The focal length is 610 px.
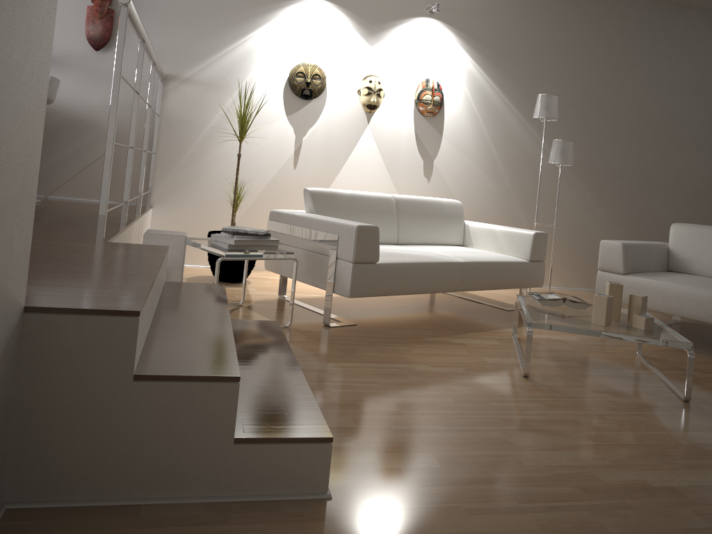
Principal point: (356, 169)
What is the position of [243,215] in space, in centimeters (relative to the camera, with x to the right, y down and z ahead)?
(-91, 37, 495)

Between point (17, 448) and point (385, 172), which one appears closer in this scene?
point (17, 448)

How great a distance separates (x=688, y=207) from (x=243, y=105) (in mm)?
4408

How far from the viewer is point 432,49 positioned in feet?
17.5

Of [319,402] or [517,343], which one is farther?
[517,343]

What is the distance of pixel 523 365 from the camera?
2.91 m

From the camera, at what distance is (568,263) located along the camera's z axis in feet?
18.6

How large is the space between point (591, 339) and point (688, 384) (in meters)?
1.04

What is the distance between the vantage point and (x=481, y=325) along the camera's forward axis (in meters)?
3.73

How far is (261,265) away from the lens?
4984 millimetres

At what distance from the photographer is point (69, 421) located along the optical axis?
1405 millimetres

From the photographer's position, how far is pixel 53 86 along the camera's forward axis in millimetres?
4067

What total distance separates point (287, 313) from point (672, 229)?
2.83m

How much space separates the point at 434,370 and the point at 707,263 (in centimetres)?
248

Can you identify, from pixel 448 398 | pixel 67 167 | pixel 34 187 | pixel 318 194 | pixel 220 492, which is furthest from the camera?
pixel 67 167

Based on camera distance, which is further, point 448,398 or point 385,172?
point 385,172

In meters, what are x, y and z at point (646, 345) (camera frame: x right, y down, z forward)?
(1.73, 1.05, 3.63)

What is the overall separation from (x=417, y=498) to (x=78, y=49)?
13.8ft

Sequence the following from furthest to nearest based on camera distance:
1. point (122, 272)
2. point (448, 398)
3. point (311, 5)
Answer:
point (311, 5), point (448, 398), point (122, 272)

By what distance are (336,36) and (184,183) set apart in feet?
5.71

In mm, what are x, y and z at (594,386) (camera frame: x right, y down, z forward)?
(1060, 968, 2711)

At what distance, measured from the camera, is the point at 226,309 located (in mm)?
2190

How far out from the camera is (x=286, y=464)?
5.01 feet
